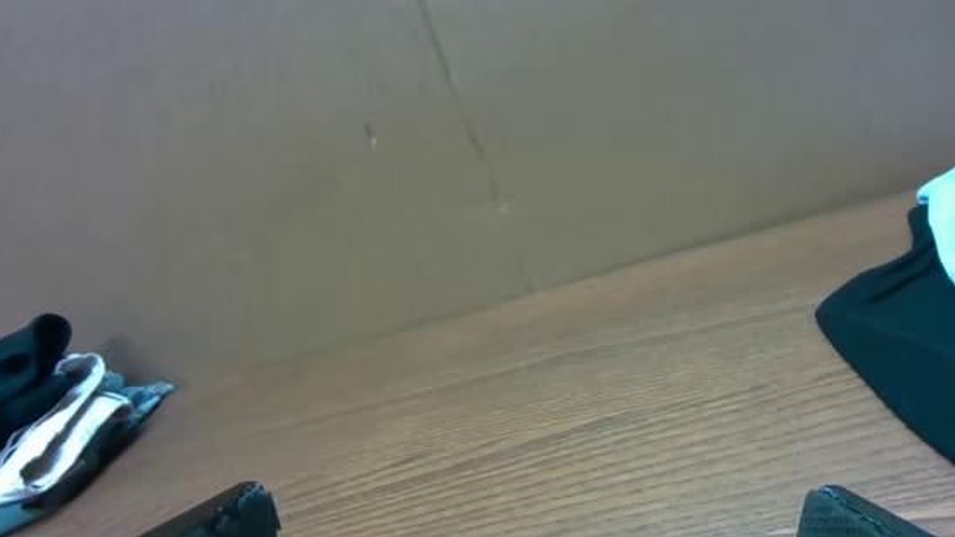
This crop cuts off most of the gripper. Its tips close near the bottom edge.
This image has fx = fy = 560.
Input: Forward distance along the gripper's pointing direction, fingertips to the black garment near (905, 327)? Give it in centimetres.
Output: approximately 25.7 cm
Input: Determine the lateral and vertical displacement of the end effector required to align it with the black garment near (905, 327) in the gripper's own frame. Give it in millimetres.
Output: 241 mm to the right / 92 mm down
